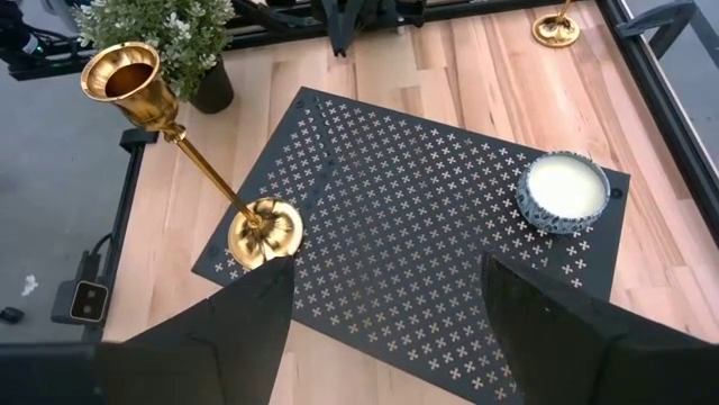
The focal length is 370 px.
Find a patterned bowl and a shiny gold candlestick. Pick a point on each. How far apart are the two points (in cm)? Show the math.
Patterned bowl: at (563, 187), depth ≈ 27.2 cm
Shiny gold candlestick: at (555, 28), depth ≈ 54.6 cm
Offset across the image ≈ 29.3 cm
Depth offset = 54.6 - 27.2 = 27.4 cm
Distance = sqrt(offset across the image^2 + depth offset^2) = sqrt(29.3^2 + 27.4^2) = 40.1 cm
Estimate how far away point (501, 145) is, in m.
0.33
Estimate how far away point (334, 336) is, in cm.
28.1
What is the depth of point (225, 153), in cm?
53.7
